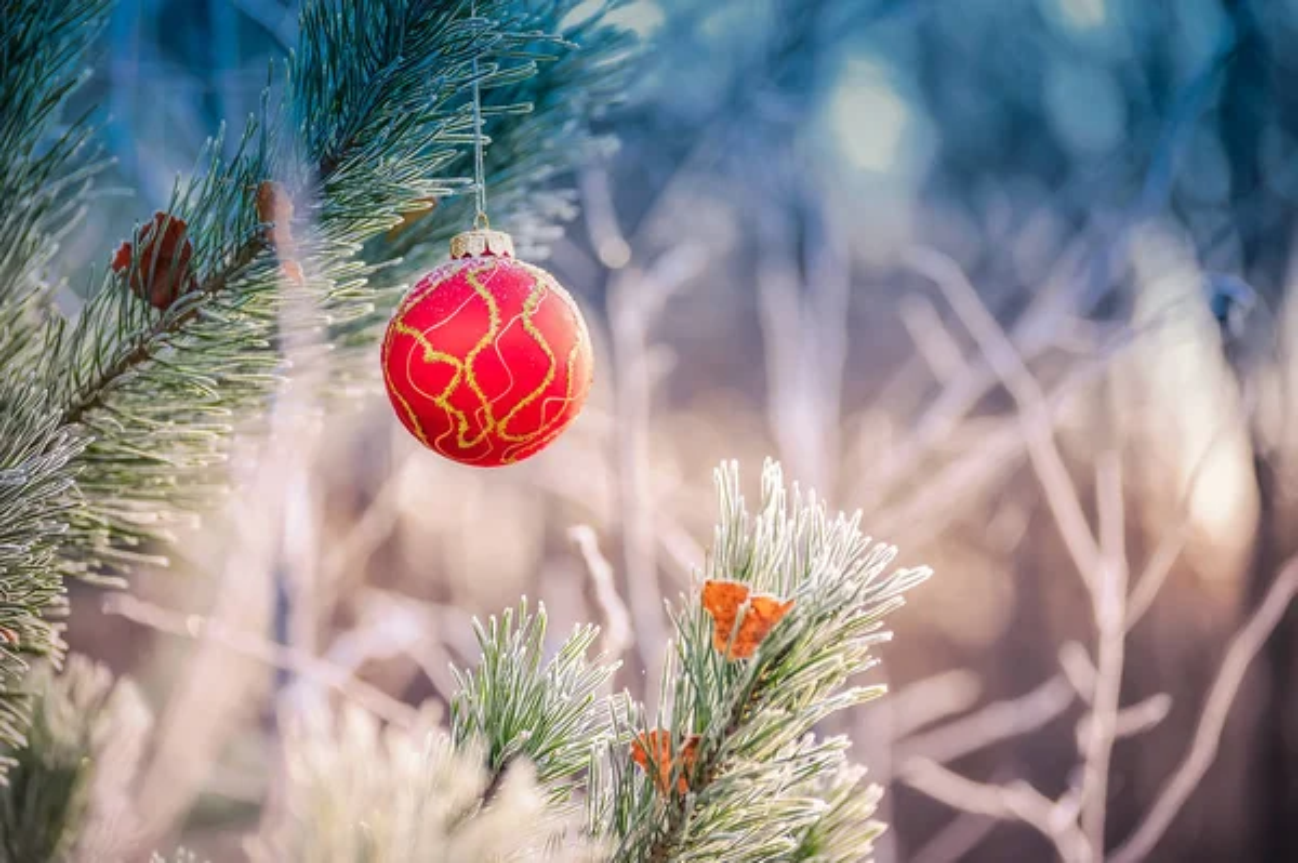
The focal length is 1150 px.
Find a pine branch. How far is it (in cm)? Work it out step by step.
Location: (533, 701)
Opposite edges: (511, 608), (554, 801)
Apparent size = sqrt((554 - 511)^2 + (801 - 608)^2) = 198 px
Actual size ≈ 5.6 cm
Depth = focal length * actual size / apparent size = 1150 * 5.6 / 198 = 32.5 cm
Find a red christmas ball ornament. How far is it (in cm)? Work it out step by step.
Location: (487, 355)
Opposite edges: (483, 230), (489, 466)
Apparent size = sqrt((489 - 483)^2 + (466 - 230)^2) = 236 px
Actual size ≈ 7.0 cm
Depth = focal length * actual size / apparent size = 1150 * 7.0 / 236 = 34.1 cm
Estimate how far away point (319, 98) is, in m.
0.311
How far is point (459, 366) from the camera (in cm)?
33.6
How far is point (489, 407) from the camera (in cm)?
34.1
